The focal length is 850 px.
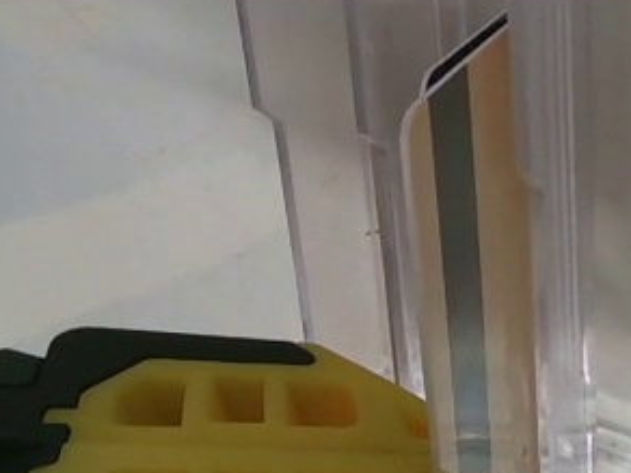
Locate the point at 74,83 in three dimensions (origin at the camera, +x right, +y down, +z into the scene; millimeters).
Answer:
(-79, -51, 293)

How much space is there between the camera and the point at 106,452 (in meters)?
0.115

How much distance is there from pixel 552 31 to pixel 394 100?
5.1cm

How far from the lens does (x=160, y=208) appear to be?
0.918 ft

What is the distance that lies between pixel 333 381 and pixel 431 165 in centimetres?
5.9

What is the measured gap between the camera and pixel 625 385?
168 mm

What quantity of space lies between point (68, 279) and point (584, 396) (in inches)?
9.23

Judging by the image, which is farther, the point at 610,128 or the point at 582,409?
the point at 582,409

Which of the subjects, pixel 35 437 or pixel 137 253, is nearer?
pixel 35 437

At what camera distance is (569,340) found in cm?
16.7

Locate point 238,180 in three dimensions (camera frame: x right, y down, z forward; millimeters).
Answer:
(-21, -16, 244)

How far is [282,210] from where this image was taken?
234mm

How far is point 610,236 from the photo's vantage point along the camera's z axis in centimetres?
15.9

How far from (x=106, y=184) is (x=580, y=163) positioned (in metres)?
0.187

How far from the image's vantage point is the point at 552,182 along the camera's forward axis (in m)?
0.152

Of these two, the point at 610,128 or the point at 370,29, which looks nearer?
the point at 610,128

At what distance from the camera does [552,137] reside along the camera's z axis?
0.493 feet

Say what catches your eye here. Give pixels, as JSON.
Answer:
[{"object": "tan card", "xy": [480, 277]}]
